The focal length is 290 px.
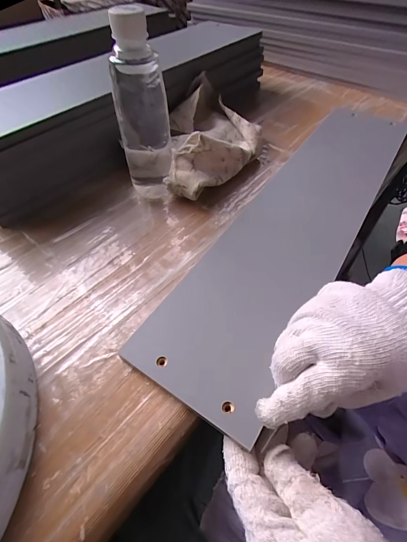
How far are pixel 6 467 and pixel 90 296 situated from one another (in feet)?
0.49

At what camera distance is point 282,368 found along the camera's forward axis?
0.629 feet

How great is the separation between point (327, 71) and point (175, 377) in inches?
28.43

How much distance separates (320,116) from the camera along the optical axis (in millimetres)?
569

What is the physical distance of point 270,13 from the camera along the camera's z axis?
658 mm

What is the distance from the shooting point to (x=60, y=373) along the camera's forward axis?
0.819ft

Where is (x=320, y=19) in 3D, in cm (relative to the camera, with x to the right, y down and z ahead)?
(25.0, -53.9, 61.7)

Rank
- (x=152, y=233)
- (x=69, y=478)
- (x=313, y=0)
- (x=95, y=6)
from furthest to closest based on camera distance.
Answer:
(x=95, y=6) → (x=313, y=0) → (x=152, y=233) → (x=69, y=478)

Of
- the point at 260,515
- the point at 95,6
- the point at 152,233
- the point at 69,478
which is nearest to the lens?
the point at 260,515

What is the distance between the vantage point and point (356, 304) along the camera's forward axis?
0.649 ft

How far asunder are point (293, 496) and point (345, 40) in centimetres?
79.4

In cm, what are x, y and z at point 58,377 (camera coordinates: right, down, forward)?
(-12.3, 9.0, 24.8)

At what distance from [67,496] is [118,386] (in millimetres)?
75

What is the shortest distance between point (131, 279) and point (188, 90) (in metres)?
0.36

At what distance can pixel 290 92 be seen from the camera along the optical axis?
62.5 centimetres

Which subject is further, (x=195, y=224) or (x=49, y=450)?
(x=195, y=224)

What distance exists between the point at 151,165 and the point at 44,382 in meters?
0.29

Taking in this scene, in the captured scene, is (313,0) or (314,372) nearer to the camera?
(314,372)

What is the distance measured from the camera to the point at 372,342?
0.17 meters

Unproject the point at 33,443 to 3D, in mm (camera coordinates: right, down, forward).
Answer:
(-126, 128, 218)

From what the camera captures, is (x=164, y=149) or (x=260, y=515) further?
(x=164, y=149)

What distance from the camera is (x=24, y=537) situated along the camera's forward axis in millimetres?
185

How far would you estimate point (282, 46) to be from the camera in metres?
0.68
